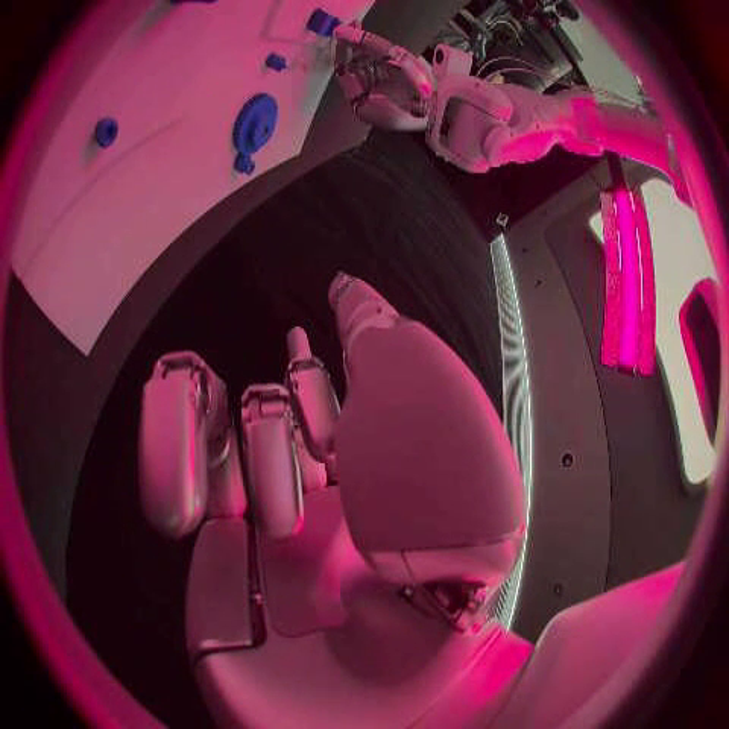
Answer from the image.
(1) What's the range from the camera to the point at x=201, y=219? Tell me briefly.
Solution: It's 188 mm away.
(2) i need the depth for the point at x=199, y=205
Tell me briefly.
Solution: I'd say 160 mm.
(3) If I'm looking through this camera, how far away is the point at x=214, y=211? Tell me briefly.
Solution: It's about 204 mm away.
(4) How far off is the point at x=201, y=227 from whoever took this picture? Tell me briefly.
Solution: 194 mm or so.
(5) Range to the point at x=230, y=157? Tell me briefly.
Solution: Roughly 154 mm.
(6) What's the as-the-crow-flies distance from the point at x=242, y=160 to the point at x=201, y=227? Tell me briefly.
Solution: About 88 mm, straight-line.
